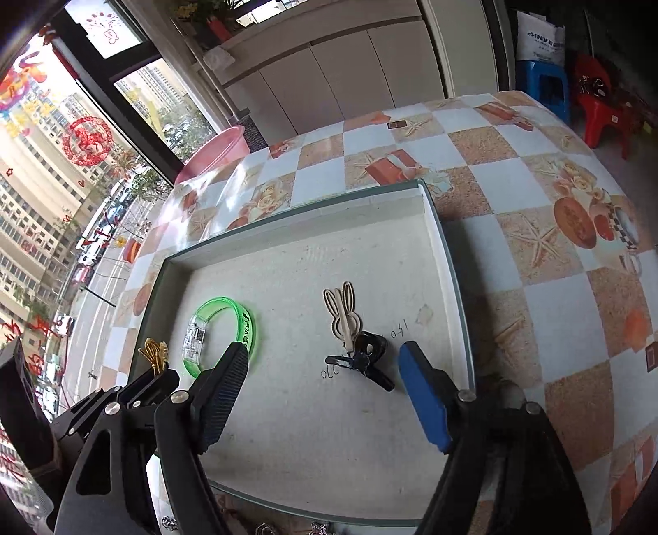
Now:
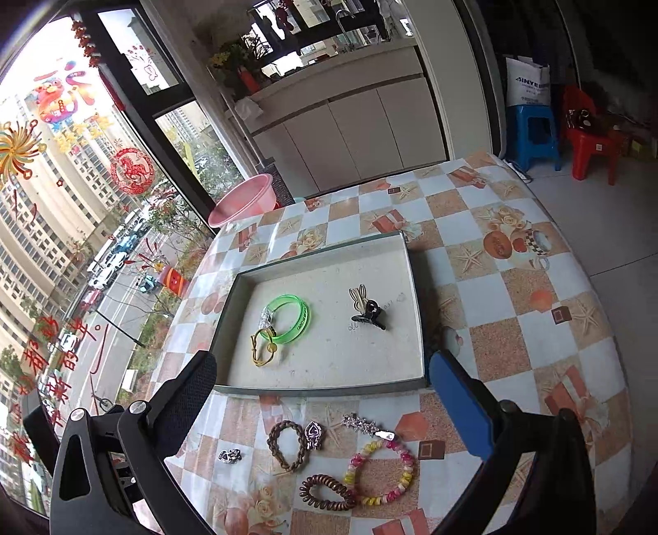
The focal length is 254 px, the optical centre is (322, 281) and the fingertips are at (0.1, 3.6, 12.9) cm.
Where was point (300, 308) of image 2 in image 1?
[238, 322]
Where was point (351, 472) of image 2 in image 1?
out of view
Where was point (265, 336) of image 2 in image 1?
[189, 367]
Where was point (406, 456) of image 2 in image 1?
out of view
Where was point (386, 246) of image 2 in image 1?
[392, 208]
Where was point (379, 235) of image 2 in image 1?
[378, 188]
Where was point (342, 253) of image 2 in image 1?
[314, 219]
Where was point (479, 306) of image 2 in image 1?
[560, 339]
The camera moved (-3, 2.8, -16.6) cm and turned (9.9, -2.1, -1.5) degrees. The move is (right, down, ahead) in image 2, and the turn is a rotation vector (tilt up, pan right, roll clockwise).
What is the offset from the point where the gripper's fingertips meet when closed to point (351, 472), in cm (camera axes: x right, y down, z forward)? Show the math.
In image 1: out of view, so can't triangulate
Depth by eye ~ 19.5 cm
Right of the camera ~ 2.8 cm
Down from the camera ~ 18.7 cm
From the fingertips = (right, down, depth) - fingertips = (2.8, 18.7, 19.5) - (0.1, 3.6, 12.9) = (2.7, 15.1, 6.6) cm
Between the fingers? no
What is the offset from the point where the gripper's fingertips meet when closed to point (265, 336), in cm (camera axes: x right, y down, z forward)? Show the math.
In image 1: (189, 367)
Lens distortion: too large to triangulate
Depth by eye ~ 34.1 cm
Right of the camera ~ -8.0 cm
Down from the camera ~ 7.6 cm
From the fingertips = (right, down, depth) - fingertips = (-8.0, 7.6, 34.1) - (0.1, 3.6, 12.9) = (-8.1, 4.0, 21.2) cm
Between the fingers? no
